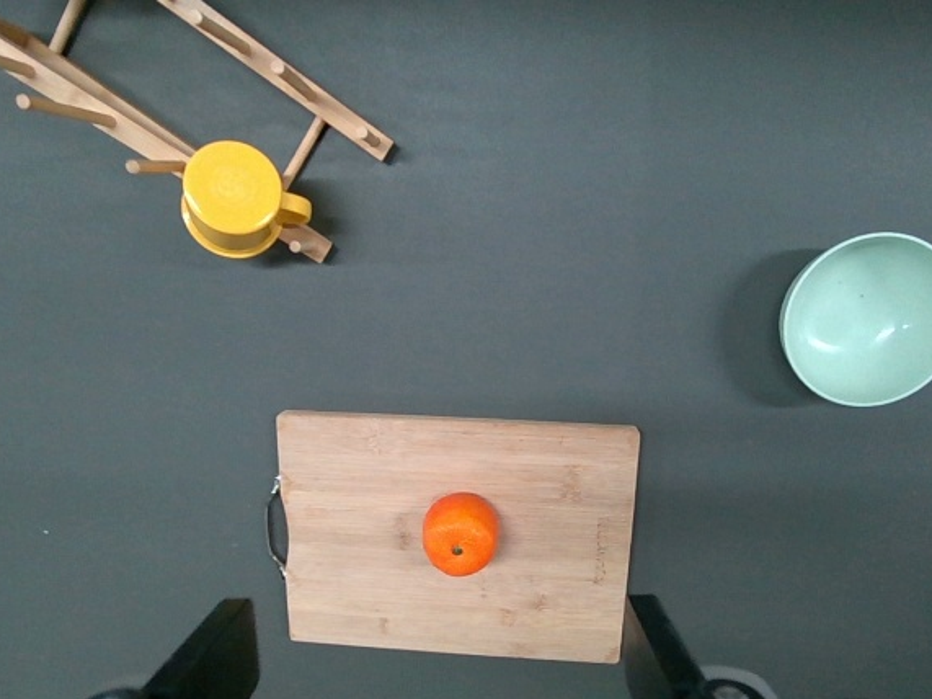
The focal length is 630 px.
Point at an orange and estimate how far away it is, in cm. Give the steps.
Pixel: (462, 523)
Edge pixels: (461, 492), (461, 575)
Span in pixels = 575 - 492 = 83 px
Actual span ≈ 7.2 cm
Distance = focal length × actual span / span in pixels = 630 × 7.2 / 83 = 54.7 cm
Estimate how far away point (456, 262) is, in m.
0.55
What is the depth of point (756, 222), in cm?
52.5
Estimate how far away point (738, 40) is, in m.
0.50
